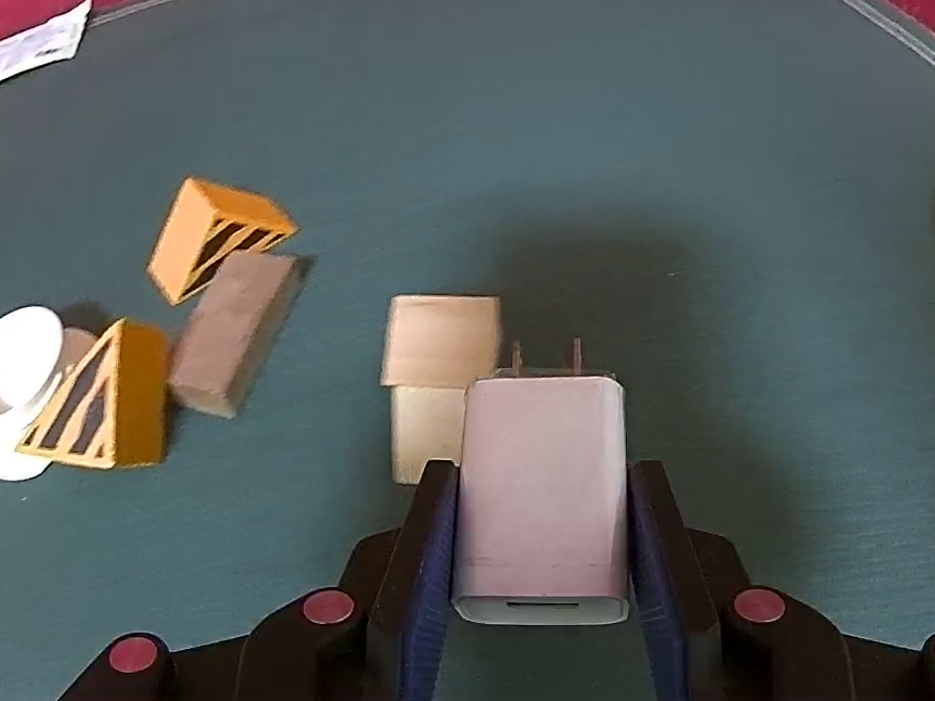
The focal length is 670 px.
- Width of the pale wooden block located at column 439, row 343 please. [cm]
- It measures about 3.2 centimeters.
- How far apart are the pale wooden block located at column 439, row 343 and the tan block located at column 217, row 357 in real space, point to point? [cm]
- My estimate is 7.3 centimeters.
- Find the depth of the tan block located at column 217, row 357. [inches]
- Close to 7.4 inches.
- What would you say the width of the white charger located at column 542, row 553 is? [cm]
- The white charger located at column 542, row 553: about 2.8 centimeters.
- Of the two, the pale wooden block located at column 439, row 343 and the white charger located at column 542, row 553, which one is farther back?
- The pale wooden block, by depth.
